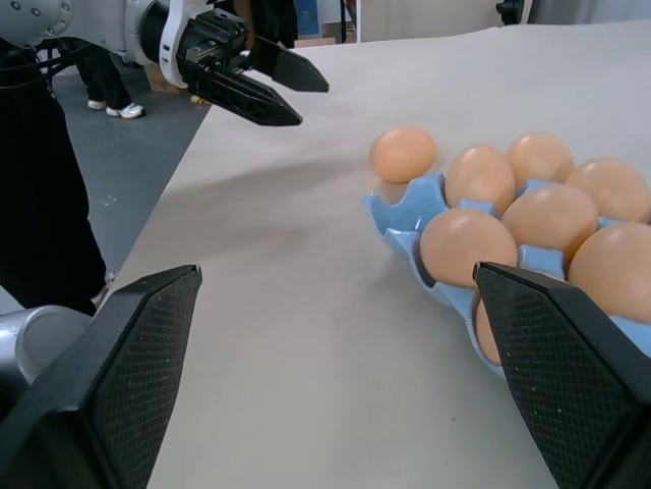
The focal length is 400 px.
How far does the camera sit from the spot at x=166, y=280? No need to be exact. 9 centimeters
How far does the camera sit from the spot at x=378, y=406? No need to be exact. 17 centimeters
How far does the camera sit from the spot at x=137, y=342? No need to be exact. 7 centimeters
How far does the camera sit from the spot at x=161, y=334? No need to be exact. 8 centimeters
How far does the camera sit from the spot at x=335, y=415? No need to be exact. 17 centimeters
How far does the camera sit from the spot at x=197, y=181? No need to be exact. 34 centimeters
